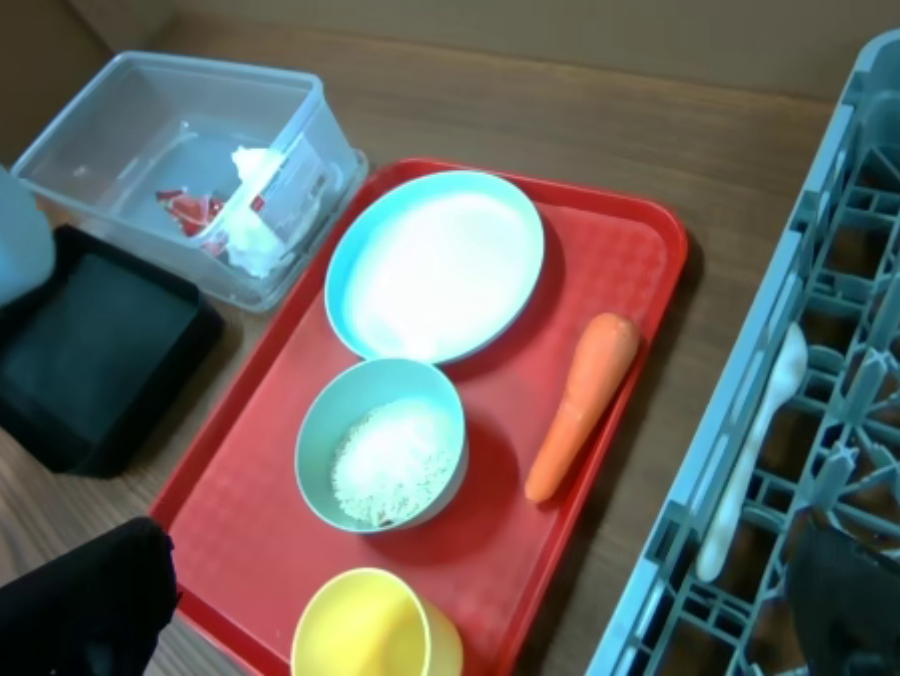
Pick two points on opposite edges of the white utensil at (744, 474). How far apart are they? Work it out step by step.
True span ≈ 15.0 cm
Edges: (701, 579), (803, 335)
Apparent span = sqrt((803 - 701)^2 + (579 - 335)^2) = 264 px
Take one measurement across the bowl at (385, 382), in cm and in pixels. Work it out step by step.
True span ≈ 11.4 cm
Edges: (297, 446), (464, 446)
Apparent span = 464 - 297 = 167 px
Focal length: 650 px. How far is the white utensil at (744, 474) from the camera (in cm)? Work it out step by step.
Depth = focal length * true span / apparent span = 650 * 15.0 / 264 = 36.9 cm
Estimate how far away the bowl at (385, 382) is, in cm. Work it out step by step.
Depth = focal length * true span / apparent span = 650 * 11.4 / 167 = 44.4 cm
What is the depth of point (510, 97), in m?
0.617
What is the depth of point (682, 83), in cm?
55.9
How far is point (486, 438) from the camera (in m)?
0.446
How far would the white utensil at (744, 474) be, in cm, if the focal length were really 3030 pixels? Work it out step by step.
Depth = focal length * true span / apparent span = 3030 * 15.0 / 264 = 172.2 cm
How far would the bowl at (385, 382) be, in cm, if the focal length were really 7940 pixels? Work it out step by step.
Depth = focal length * true span / apparent span = 7940 * 11.4 / 167 = 542.0 cm
